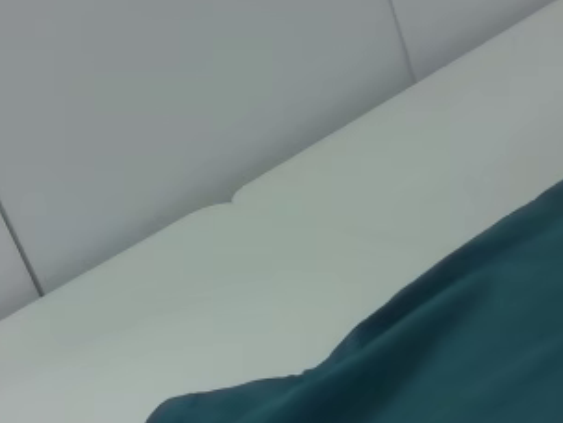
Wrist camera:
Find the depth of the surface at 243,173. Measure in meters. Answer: I'd estimate 0.933 meters.
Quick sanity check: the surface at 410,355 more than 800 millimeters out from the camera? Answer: no
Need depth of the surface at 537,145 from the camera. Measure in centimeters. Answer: The camera is 75.7 centimeters from the surface at 537,145.
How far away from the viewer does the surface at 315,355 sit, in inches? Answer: Maybe 23.6 inches.
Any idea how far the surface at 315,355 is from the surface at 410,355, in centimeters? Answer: They're about 6.9 centimeters apart.
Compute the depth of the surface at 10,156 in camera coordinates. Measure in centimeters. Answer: It's about 83.2 centimeters away.
